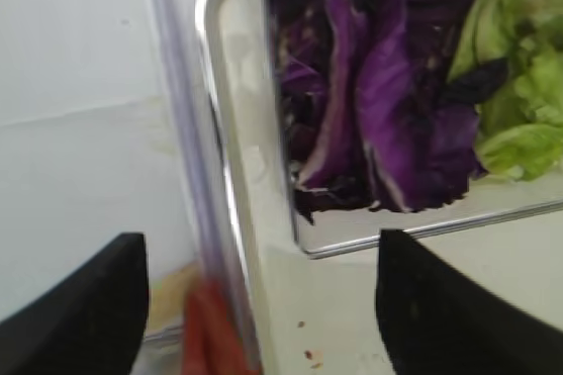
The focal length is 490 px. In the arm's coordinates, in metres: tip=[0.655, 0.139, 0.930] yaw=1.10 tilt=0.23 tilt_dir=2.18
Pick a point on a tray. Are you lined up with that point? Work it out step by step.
Tray: at (237, 59)
Where the gripper would land: (229, 161)
Gap right in the image ≈ 0.005 m
Gap up in the image ≈ 0.052 m
Image right, in the arm's axes = (cos(yaw), sin(yaw)) = (cos(1.10), sin(1.10)) = (0.454, 0.891)
Image up, in the arm's axes = (-sin(yaw), cos(yaw)) = (-0.891, 0.454)
Move = gap right × image right + gap up × image up = 0.005 × (0.454, 0.891) + 0.052 × (-0.891, 0.454) = (-0.044, 0.028) m
Goal = tip + move = (0.655, 0.139) + (-0.044, 0.028) = (0.611, 0.167) m
Distance to move = √((-0.044)² + 0.028²) = 0.052 m
Lined up (within 0.02 m)? 0.052 ≥ 0.02, so no
